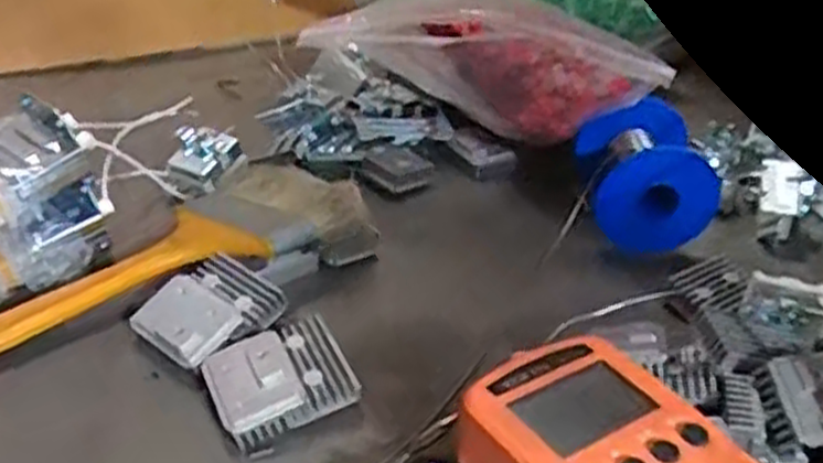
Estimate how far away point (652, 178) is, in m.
0.46
